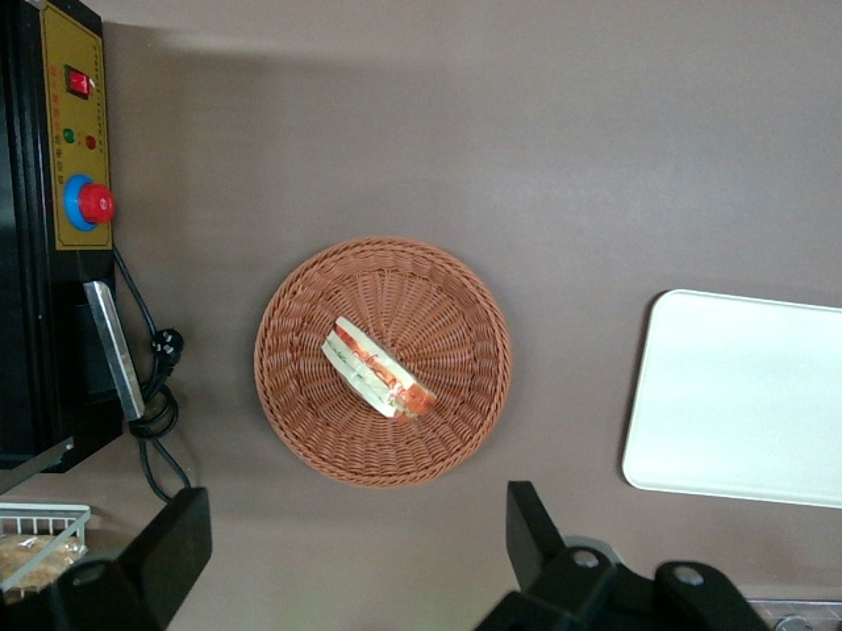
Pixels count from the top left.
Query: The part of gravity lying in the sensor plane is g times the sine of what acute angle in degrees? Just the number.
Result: 7
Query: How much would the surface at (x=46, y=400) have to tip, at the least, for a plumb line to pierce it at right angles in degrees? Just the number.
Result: 79
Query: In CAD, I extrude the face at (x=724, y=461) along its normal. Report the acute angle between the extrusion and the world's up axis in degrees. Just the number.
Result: 0
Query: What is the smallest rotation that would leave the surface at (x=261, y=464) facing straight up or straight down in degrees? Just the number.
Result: 0
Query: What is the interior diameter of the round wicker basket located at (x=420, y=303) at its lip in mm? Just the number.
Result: 276
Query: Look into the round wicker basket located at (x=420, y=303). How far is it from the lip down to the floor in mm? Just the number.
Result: 45
